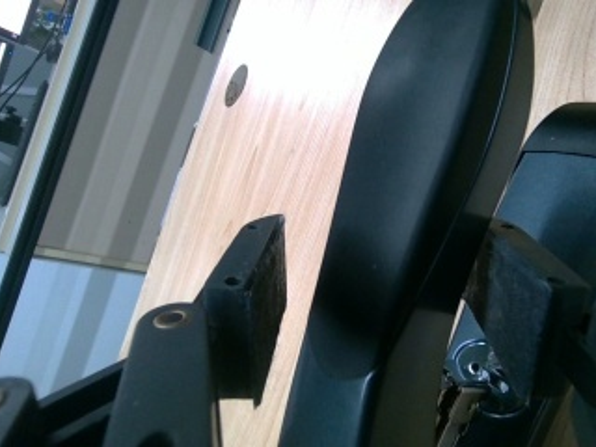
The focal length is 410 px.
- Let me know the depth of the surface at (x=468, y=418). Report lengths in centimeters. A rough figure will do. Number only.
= 12
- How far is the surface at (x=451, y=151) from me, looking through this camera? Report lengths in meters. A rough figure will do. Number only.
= 0.08
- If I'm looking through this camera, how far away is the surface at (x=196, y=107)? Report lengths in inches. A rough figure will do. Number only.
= 60
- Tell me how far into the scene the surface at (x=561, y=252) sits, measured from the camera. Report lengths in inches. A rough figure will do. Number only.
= 5
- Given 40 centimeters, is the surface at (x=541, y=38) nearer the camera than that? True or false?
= True
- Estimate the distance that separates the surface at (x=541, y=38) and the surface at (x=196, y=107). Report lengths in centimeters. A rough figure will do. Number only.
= 147
